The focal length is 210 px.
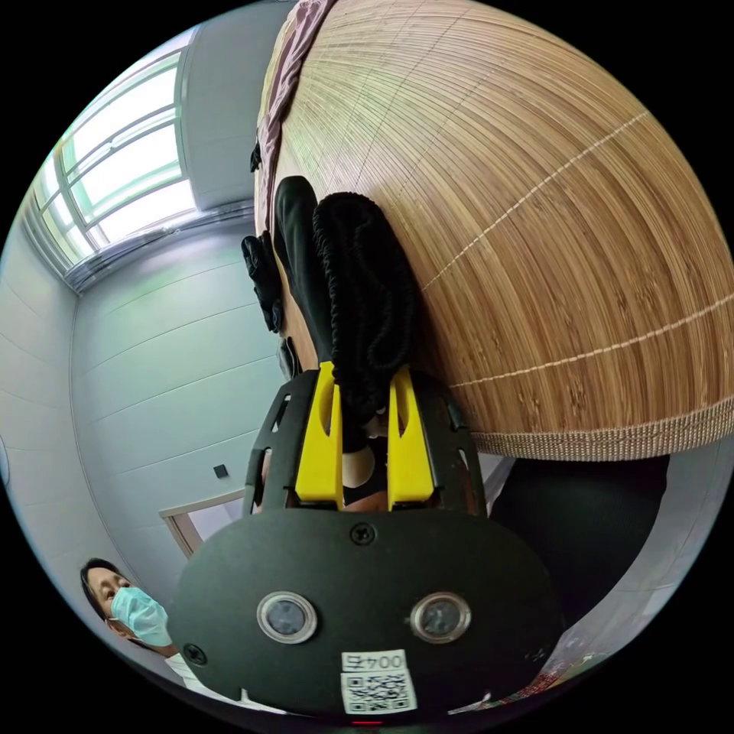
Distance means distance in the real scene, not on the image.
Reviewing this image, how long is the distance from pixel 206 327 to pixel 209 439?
39.38 inches

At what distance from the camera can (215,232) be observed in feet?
5.984

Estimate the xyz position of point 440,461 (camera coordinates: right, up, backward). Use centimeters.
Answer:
(2.6, -3.2, -6.9)

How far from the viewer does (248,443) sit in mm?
1566

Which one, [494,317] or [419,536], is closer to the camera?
[419,536]

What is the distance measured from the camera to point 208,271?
172.1 centimetres

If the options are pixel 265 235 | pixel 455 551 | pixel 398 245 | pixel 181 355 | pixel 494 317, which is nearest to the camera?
pixel 455 551

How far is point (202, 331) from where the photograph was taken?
160.7 centimetres

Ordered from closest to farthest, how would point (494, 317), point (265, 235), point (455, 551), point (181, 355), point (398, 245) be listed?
point (455, 551) → point (494, 317) → point (398, 245) → point (265, 235) → point (181, 355)

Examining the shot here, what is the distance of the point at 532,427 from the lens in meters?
0.088

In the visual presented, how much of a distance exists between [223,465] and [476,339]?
198.3 centimetres

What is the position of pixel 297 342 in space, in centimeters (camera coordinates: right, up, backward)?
(-26.6, 11.1, -80.0)

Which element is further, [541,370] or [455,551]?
[541,370]

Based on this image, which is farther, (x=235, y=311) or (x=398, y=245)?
(x=235, y=311)

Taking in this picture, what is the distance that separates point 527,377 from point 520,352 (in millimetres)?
12

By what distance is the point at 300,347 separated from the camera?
75.5cm

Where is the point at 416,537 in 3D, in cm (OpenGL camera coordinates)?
(1.2, -4.1, -4.3)

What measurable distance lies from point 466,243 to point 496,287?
0.030 m

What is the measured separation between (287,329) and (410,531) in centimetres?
104.1

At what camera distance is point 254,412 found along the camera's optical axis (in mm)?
1652

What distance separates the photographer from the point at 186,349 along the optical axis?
1.516 meters

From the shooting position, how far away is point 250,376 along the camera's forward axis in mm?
1707
